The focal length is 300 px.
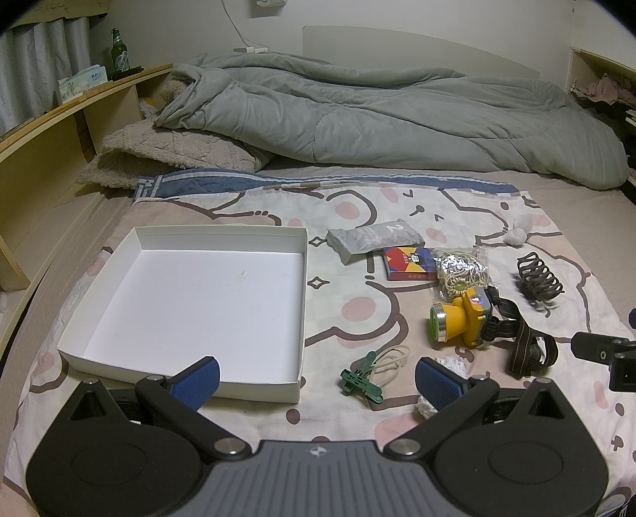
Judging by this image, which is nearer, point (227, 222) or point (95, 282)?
point (95, 282)

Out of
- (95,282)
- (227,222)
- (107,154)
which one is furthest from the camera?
(107,154)

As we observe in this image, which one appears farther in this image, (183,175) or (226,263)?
(183,175)

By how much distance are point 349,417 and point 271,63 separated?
0.986 metres

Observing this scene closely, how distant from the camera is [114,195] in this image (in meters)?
0.641

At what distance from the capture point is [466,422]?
0.068 m

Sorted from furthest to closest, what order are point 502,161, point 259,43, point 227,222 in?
point 259,43 → point 502,161 → point 227,222

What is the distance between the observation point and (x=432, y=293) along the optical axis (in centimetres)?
41.7

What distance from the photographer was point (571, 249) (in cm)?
46.3

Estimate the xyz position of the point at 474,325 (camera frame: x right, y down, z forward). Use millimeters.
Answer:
(191, 42, 326)

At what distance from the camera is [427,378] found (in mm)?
120

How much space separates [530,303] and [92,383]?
52.9 cm

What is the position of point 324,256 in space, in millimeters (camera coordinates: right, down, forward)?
(11, -57, 485)

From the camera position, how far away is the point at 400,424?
281 millimetres

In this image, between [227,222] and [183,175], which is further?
[183,175]

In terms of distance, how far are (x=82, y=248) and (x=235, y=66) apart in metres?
0.703

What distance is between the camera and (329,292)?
42.5cm

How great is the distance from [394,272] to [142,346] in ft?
1.223

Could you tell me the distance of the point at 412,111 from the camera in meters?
0.704

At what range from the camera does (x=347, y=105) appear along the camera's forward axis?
2.423ft

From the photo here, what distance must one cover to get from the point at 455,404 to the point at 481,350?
0.320 meters

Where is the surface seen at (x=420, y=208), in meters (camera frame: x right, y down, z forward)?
(0.204, -0.165, 0.554)

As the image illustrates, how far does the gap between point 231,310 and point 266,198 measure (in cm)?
28.0
